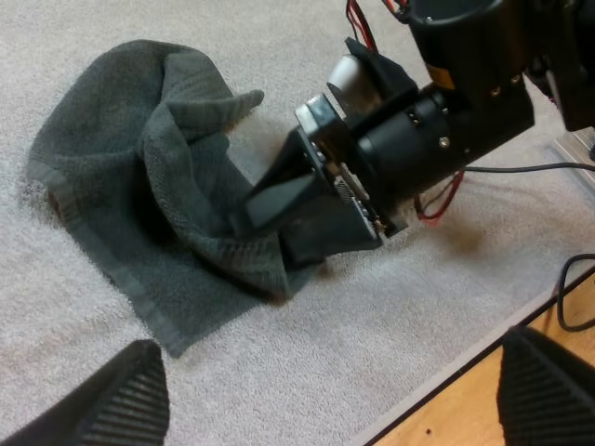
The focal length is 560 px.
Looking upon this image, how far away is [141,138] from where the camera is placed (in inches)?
15.34

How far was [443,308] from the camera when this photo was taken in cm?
44.5

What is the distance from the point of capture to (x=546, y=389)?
0.083m

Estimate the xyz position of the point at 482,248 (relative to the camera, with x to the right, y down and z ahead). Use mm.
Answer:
(150, 14, 495)

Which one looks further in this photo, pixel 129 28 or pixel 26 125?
pixel 129 28

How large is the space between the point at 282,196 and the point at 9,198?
0.189 metres

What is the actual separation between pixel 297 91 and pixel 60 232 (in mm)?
256

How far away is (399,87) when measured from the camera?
34.1 cm

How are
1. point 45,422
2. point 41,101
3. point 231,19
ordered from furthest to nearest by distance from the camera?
point 231,19, point 41,101, point 45,422

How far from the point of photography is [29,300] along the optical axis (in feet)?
1.135

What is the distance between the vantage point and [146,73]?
1.413ft

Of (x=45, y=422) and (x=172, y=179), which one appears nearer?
(x=45, y=422)

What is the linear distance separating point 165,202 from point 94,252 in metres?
0.057

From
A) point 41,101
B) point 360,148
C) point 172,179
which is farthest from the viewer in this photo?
point 41,101

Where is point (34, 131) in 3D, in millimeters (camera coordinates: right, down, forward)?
(-200, -74, 416)

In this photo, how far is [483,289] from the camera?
470 mm

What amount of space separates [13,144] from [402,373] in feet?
1.046

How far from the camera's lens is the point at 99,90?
408 millimetres

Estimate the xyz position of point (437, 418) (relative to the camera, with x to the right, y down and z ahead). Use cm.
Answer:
(8.7, 12.7, 38.9)

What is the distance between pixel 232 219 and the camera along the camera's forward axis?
35.5cm

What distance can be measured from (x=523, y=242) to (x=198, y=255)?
0.975 ft

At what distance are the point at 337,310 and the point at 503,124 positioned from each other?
173mm
